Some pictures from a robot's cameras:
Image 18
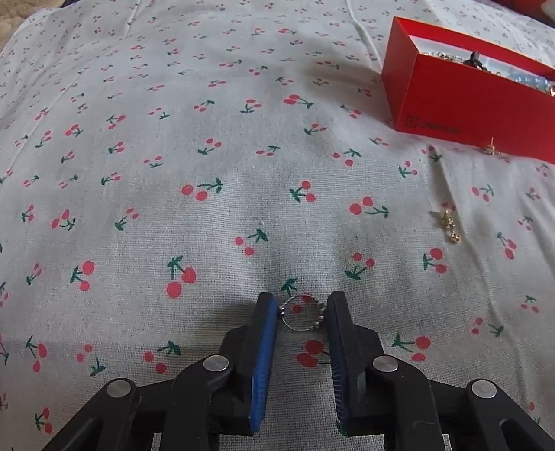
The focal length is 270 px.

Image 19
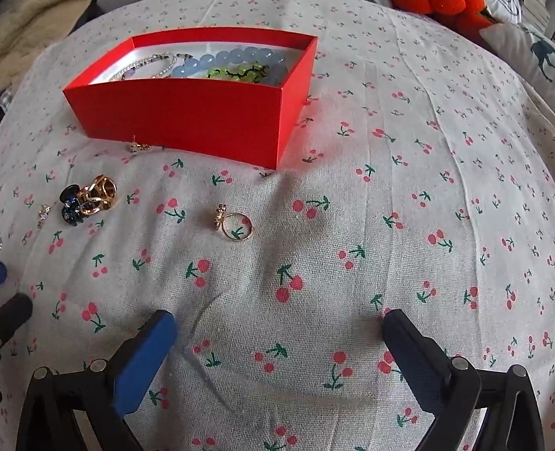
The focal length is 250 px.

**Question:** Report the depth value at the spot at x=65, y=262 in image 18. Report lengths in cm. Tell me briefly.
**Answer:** Maybe 12.7 cm.

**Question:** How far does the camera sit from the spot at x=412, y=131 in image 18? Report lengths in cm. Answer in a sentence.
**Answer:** It's 19.6 cm away.

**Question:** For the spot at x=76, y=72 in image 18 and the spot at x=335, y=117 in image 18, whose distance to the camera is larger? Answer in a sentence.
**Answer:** The spot at x=76, y=72 in image 18 is further away.

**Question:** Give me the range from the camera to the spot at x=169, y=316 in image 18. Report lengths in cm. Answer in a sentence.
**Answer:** I'd estimate 11.4 cm.

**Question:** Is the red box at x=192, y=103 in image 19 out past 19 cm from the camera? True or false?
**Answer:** false

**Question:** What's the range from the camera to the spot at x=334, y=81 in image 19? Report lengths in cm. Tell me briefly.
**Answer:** About 19.7 cm from the camera.

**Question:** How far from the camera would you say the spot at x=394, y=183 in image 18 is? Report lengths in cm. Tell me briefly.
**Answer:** 15.8 cm or so.

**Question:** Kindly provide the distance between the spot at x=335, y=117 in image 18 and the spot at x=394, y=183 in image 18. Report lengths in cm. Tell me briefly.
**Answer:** ~6.1 cm

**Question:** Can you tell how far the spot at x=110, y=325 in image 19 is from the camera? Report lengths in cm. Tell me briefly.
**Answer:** Close to 9.5 cm.

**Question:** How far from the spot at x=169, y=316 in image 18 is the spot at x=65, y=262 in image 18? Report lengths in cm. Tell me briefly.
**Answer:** Roughly 6.4 cm.

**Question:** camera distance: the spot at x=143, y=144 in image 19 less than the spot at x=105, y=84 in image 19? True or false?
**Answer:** false

